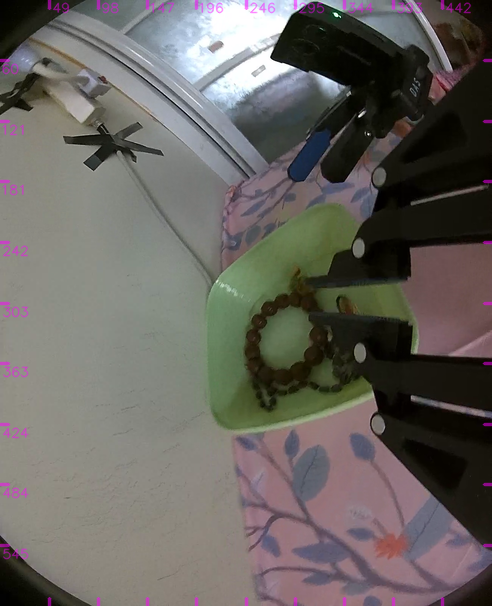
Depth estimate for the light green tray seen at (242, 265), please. 25.4 centimeters
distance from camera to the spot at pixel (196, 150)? 45.8 centimeters
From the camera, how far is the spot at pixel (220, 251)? 34.3 centimeters
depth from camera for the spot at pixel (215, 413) 18.0 centimeters
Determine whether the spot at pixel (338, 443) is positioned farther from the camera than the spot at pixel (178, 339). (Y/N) N
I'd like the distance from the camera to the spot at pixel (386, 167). 6.0 centimeters
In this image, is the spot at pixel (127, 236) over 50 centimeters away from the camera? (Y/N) N
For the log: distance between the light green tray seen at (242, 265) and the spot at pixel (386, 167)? 20.3 centimeters
